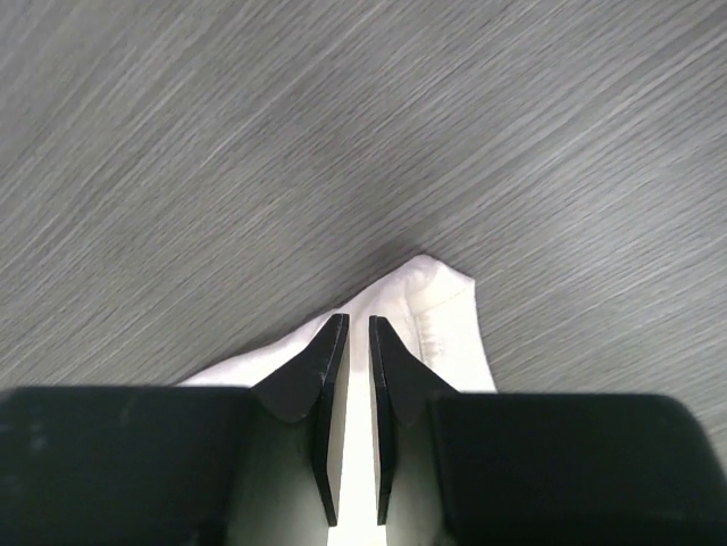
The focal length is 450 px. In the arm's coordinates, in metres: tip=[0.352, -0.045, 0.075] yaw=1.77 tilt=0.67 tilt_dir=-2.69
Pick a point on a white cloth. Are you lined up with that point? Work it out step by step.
White cloth: pixel (425, 298)
Spot straight below the gripper: (382, 285)
Error right in the image ≈ 0.019 m
Error up in the image ≈ -0.005 m
Image right, in the arm's axes = (cos(yaw), sin(yaw)) = (cos(1.77), sin(1.77)) = (-0.198, 0.980)
Image up, in the arm's axes = (-sin(yaw), cos(yaw)) = (-0.980, -0.198)
Move = error right × image right + error up × image up = 0.019 × (-0.198, 0.980) + (-0.005) × (-0.980, -0.198) = (0.001, 0.020) m
Goal = tip + move = (0.352, -0.045) + (0.001, 0.020) = (0.353, -0.025) m
Distance to move = √(0.001² + 0.020²) = 0.02002 m
Lined up (within 0.02 m)? 0.02002 ≥ 0.02, so no
